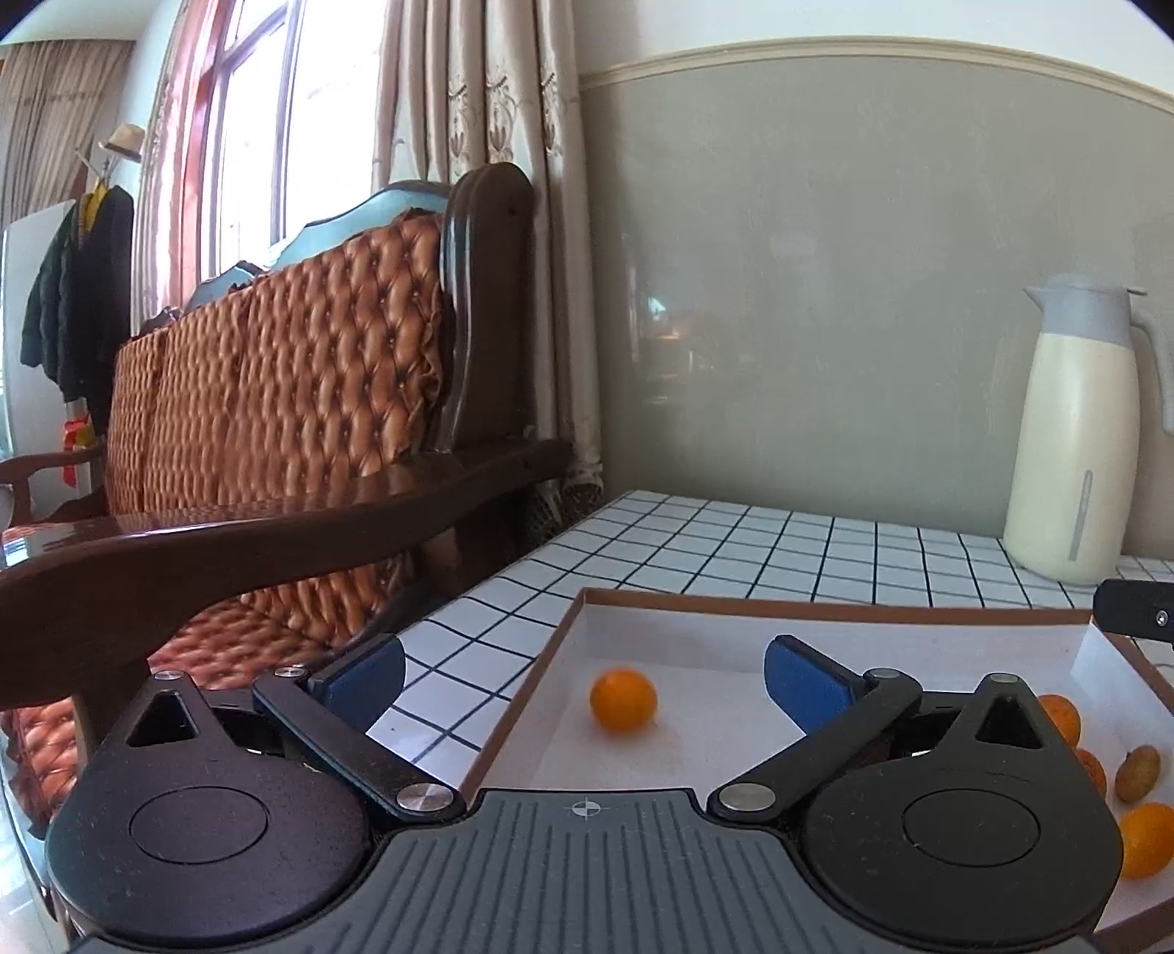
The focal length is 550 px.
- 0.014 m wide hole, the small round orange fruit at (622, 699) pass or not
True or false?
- false
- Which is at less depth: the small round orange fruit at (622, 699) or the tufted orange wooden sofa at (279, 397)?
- the small round orange fruit
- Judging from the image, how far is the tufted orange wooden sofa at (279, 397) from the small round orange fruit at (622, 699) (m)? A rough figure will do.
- 0.67 m
